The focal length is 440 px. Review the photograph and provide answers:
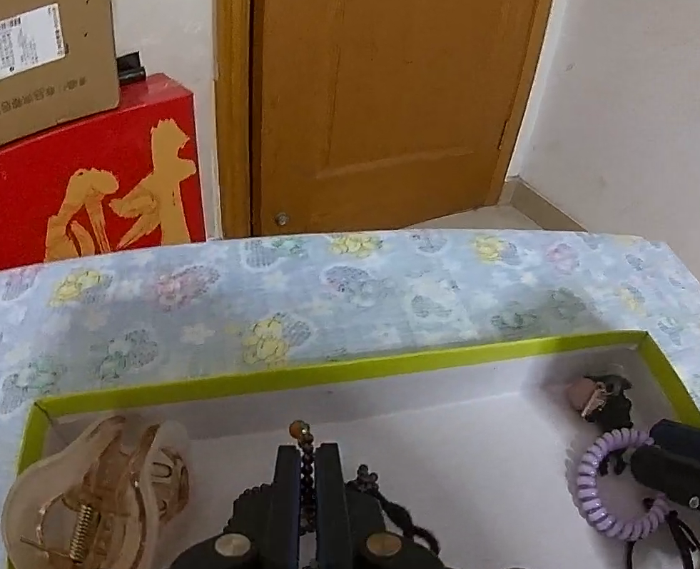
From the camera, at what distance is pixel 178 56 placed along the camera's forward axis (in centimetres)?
63.4

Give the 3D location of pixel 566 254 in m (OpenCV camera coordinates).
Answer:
(0.160, -0.026, 0.295)

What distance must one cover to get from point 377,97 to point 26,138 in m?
0.687

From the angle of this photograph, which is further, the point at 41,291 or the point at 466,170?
the point at 466,170

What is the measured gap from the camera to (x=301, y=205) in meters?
0.958

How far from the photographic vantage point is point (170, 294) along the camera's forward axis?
0.212 metres

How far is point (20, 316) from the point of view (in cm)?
18.7

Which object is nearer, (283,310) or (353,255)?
(283,310)

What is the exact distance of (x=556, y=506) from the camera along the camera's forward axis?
5.89 inches

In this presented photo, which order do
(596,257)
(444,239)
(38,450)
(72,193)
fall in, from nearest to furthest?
(38,450)
(444,239)
(596,257)
(72,193)

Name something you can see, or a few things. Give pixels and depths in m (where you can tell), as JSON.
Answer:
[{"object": "dark bead necklace", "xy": [304, 475]}, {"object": "purple coil hair tie", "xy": [607, 489]}, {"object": "door", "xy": [404, 38], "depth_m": 0.823}]

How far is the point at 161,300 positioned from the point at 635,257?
357 mm

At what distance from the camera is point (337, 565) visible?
0.063 m

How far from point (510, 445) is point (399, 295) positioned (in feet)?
0.322

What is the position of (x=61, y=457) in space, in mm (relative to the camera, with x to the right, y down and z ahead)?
(-81, 47, 97)

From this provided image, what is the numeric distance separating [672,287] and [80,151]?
2.196ft

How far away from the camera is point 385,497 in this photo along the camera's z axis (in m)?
0.147

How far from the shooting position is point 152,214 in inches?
24.37
